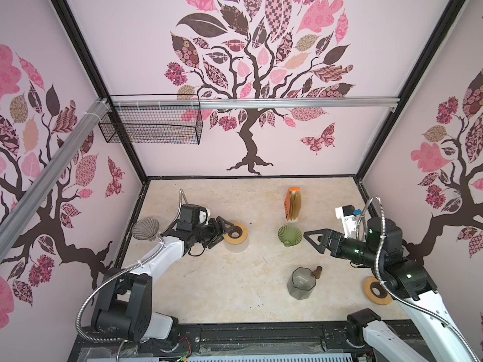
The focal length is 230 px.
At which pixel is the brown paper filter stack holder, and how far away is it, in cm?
(293, 198), 104.5 cm
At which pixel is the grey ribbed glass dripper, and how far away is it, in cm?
(144, 229), 96.8 cm
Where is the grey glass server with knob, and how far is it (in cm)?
(301, 282), 92.0 cm
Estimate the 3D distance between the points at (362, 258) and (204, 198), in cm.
77.8
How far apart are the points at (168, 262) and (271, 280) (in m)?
0.460
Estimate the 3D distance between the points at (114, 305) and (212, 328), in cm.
43.6
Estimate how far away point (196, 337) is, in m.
0.747
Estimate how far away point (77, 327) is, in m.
0.396
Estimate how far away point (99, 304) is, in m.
0.436
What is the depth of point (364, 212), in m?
0.598
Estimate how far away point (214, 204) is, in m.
1.120
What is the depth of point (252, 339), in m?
0.765
